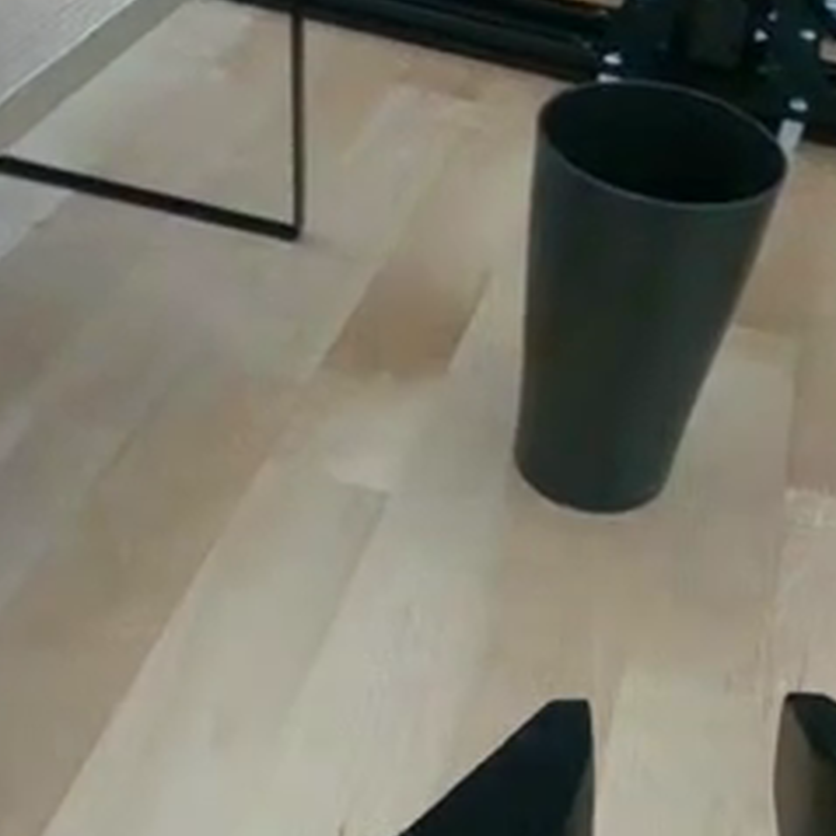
Query: What's the z-distance of the black cup from the camera?
Result: 37.6 centimetres
Query: Edge to edge, how wide is the black cup?
Result: 6.7 centimetres
